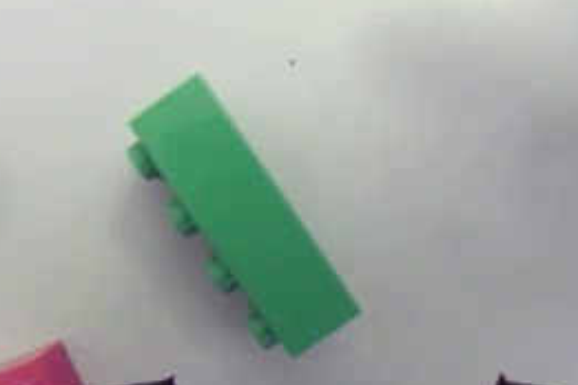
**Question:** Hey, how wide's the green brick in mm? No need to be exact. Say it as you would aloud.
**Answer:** eighteen millimetres

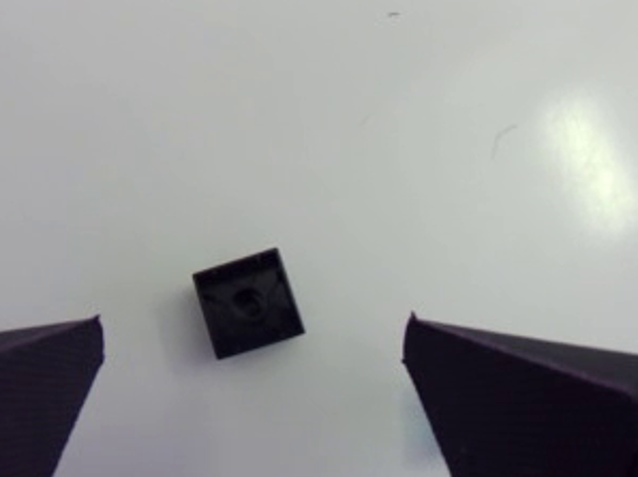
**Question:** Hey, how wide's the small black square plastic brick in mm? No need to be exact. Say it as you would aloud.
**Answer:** thirty-one millimetres

